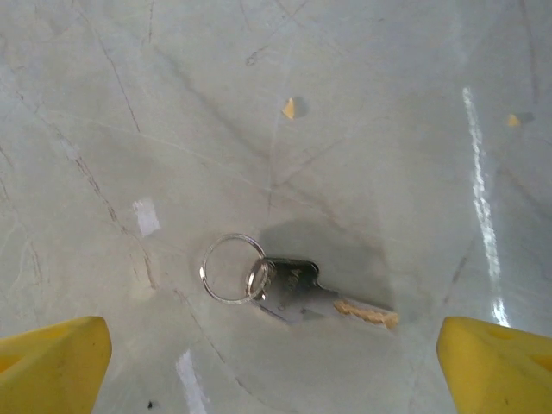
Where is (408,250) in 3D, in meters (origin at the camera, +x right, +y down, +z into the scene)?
(0.046, 0.014, 0.114)

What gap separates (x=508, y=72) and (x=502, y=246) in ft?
0.186

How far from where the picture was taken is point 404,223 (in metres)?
0.113

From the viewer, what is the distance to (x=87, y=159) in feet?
0.368

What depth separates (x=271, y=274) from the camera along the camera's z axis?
0.375ft

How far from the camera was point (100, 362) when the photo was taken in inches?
3.57

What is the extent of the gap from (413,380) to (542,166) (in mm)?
85

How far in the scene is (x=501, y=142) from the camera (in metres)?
0.110

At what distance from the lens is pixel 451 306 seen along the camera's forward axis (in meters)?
0.116

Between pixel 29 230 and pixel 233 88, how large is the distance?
0.278 feet

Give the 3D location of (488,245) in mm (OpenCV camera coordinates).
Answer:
(73, 13, 113)

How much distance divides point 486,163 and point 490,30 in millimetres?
42

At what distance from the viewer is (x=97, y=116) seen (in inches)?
4.35

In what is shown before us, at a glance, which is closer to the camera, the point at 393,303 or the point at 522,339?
the point at 522,339

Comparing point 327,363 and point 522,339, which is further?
point 327,363

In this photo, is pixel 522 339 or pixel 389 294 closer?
pixel 522 339

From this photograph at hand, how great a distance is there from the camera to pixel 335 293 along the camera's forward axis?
0.380 feet
